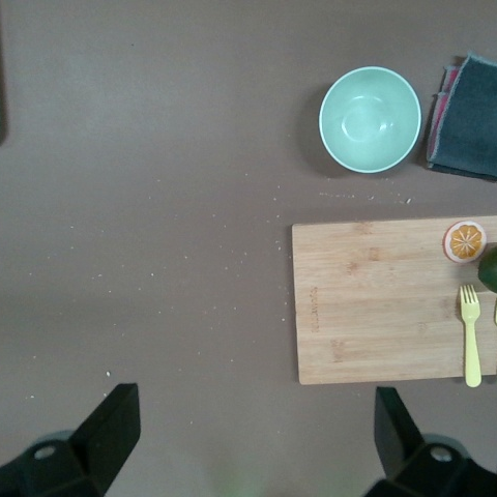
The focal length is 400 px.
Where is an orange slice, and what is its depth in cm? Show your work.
Location: (465, 240)
Edge pixels: (444, 241), (486, 241)
Size in the image = 486 - 444 = 42 px
Physical size ~ 5.5 cm
Distance = focal length * physical size / size in the image = 400 * 5.5 / 42 = 52.4 cm
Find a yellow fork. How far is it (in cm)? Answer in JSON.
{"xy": [469, 304], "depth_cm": 54.6}
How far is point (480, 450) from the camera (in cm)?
62.5
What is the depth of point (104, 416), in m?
0.124
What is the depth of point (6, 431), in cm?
61.8
